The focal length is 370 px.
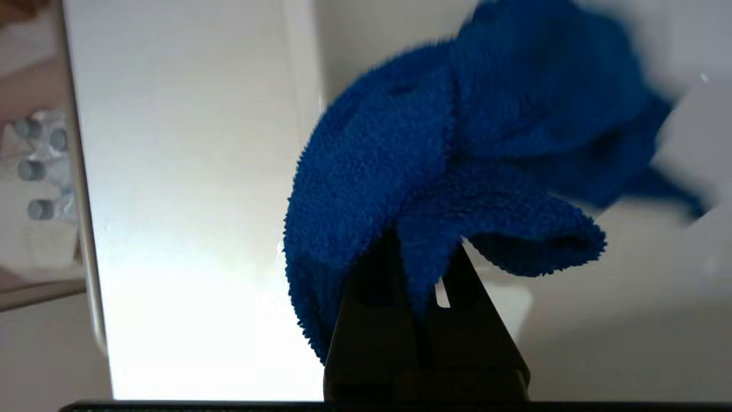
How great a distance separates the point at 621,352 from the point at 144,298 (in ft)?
1.09

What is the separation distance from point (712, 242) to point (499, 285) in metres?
0.11

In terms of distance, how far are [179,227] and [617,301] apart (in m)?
0.29

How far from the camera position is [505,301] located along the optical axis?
22.6cm

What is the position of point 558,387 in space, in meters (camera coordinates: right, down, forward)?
(0.116, 0.107, 0.221)

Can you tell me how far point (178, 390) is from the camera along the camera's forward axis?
0.29 metres

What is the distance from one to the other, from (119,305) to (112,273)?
0.03 metres

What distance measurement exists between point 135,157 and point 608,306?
0.34 metres

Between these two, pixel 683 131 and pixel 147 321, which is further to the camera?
pixel 147 321

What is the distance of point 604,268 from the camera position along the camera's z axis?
205 mm

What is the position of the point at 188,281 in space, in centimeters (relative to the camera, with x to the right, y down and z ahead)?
(-13.4, 5.3, 27.6)

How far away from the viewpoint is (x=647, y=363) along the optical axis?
0.20m

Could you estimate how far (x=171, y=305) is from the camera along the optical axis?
0.927 ft

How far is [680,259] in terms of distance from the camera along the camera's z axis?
0.19 meters

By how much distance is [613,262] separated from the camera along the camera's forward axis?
20.3cm

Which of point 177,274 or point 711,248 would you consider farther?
point 177,274

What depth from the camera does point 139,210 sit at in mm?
289

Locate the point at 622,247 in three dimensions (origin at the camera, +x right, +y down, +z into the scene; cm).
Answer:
(14.0, 2.0, 20.0)

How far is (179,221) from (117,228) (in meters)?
0.06

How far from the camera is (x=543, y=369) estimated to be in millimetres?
222

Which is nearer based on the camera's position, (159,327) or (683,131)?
(683,131)
